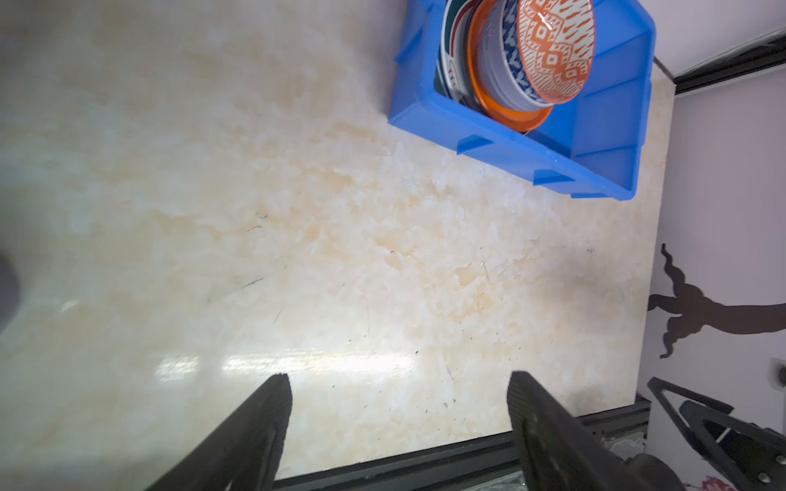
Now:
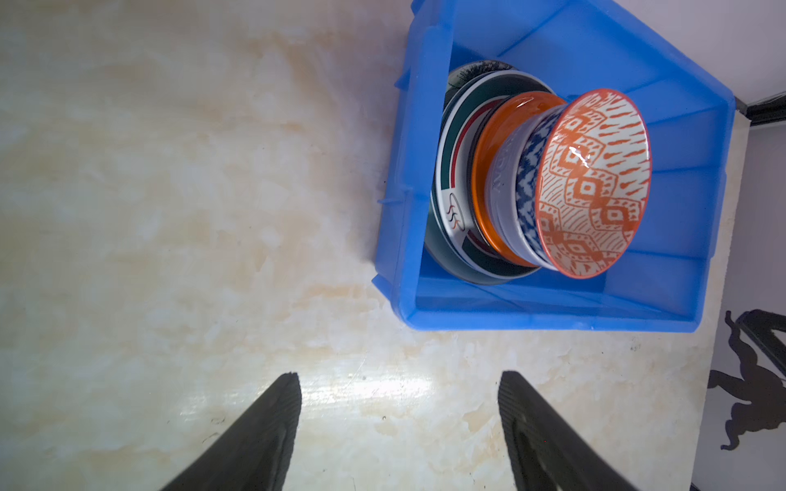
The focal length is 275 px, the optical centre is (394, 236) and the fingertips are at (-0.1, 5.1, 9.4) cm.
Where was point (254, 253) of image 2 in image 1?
[296, 80]
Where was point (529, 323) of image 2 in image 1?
[511, 136]
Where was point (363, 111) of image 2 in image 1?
out of view
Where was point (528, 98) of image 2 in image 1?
out of view
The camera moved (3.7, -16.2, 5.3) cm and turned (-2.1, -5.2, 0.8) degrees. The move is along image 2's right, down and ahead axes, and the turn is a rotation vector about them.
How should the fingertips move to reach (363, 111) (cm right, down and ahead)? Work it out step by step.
Same point in image 1: out of view, so can't triangulate
Depth by eye ≈ 23.9 cm
Right of the camera ≈ -2.7 cm
Down from the camera ≈ -10.2 cm
Offset = (right, down, depth) - fingertips = (-2.7, -10.2, 23.9) - (-0.1, 5.1, 9.4) = (-2.6, -15.3, 14.5) cm
Between the fingers? no
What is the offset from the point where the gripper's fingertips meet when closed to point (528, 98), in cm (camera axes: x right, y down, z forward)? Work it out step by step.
Same point in image 1: out of view, so can't triangulate
Depth by eye ≈ 23.6 cm
Right of the camera ≈ 11.5 cm
Down from the camera ≈ -11.1 cm
Offset = (right, down, depth) - fingertips = (11.5, -11.1, 23.6) - (-0.1, 5.1, 9.4) = (11.6, -16.2, 14.2) cm
Between the fingers? no
